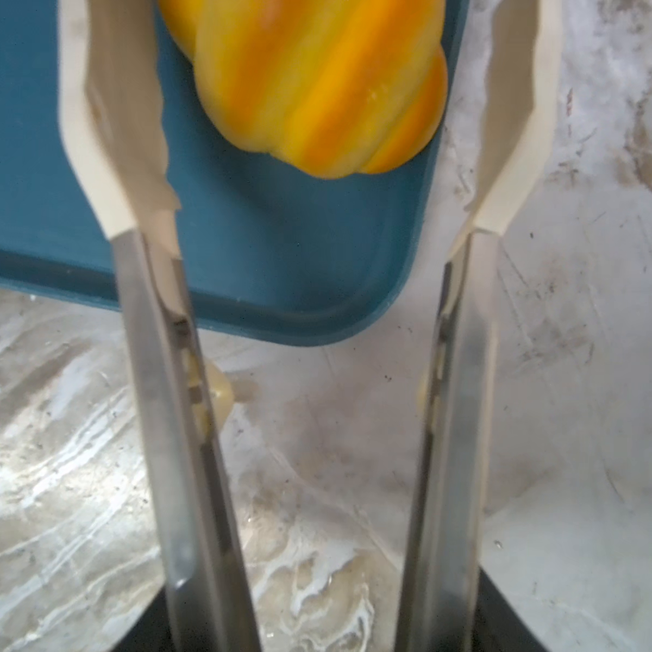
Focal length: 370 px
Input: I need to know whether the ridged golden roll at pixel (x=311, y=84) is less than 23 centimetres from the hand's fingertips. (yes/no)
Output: yes
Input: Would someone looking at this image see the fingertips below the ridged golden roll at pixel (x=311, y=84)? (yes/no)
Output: yes
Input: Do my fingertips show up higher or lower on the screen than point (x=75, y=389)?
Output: lower
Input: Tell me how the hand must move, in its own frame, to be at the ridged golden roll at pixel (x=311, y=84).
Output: 0.3 centimetres to the left, then 9.6 centimetres up, then 4.3 centimetres forward
